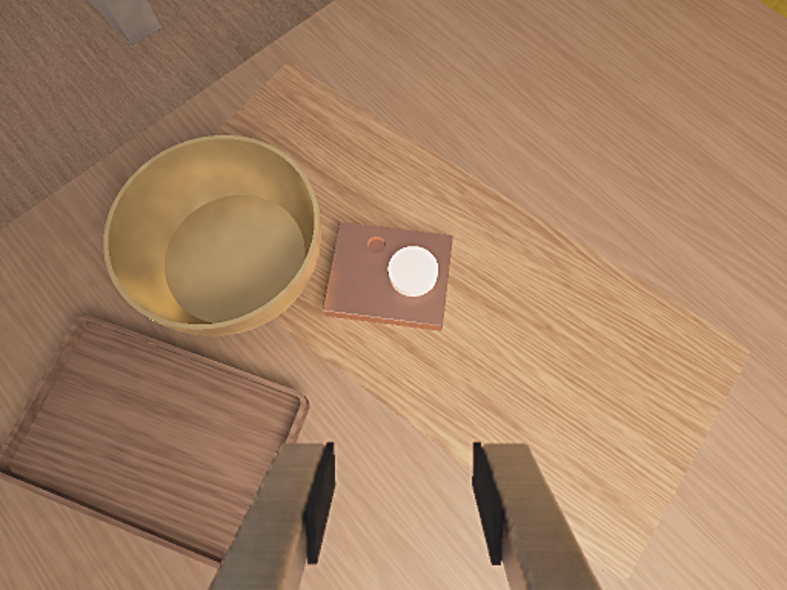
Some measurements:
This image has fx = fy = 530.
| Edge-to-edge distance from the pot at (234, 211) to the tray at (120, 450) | 2.0 centimeters |
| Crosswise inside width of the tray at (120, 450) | 14.3 centimeters |
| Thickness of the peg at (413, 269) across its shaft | 4.7 centimeters |
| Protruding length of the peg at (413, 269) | 1.1 centimeters |
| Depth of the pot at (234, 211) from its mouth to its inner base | 6.7 centimeters |
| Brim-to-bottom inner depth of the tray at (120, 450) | 1.5 centimeters |
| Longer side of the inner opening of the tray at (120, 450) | 22.5 centimeters |
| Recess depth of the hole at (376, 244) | 0.7 centimeters |
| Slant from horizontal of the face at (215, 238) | 0 degrees |
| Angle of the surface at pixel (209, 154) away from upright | 7 degrees |
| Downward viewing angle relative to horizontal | 71 degrees |
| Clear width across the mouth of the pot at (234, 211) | 17.9 centimeters |
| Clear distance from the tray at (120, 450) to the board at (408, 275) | 7.7 centimeters |
